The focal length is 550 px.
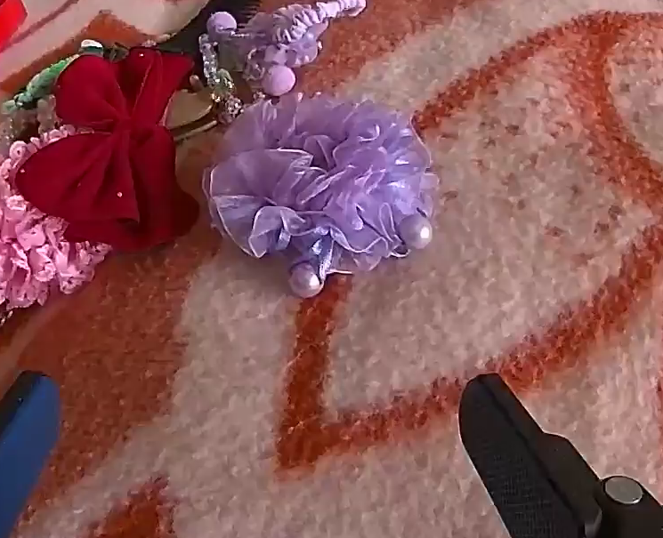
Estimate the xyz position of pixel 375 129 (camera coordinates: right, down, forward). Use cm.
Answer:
(1.6, -4.8, 18.6)

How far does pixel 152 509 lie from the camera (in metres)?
0.15

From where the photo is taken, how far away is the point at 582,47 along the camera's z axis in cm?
25.5

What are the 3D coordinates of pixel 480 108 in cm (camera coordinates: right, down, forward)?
(7.0, -7.2, 23.8)

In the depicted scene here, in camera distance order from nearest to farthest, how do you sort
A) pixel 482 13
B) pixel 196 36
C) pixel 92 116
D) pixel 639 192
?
pixel 639 192 → pixel 92 116 → pixel 482 13 → pixel 196 36

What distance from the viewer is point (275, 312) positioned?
0.609 feet

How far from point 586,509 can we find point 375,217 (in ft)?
0.40

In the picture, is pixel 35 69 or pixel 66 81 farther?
pixel 35 69

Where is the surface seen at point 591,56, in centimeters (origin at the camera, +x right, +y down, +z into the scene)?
(14.1, -10.7, 25.1)

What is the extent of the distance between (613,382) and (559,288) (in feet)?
0.12

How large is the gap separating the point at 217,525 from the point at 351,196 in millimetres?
109

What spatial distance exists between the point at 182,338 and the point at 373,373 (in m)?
0.07

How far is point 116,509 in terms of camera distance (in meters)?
0.15

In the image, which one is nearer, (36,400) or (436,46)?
(36,400)

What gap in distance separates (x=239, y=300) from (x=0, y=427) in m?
0.12

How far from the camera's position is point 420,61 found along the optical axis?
0.27 metres

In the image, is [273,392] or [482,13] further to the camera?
[482,13]

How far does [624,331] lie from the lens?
16.1 centimetres

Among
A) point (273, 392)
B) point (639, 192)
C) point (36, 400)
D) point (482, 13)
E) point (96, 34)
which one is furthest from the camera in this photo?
point (96, 34)

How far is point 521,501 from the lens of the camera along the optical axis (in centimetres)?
8.6

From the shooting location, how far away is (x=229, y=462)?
0.512 ft

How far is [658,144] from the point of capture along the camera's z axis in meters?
0.21

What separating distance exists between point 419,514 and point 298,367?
0.06m
